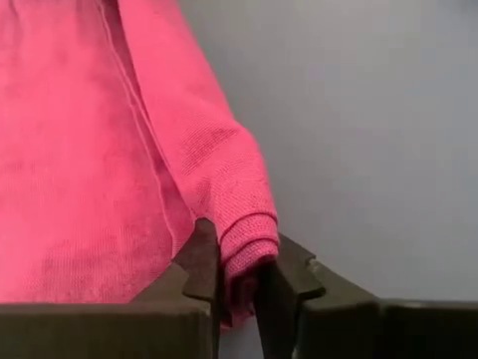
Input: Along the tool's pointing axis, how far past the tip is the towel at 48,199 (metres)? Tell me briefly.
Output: Measured along the approach axis, the fingertips are short of the towel at 48,199 by 0.028m.
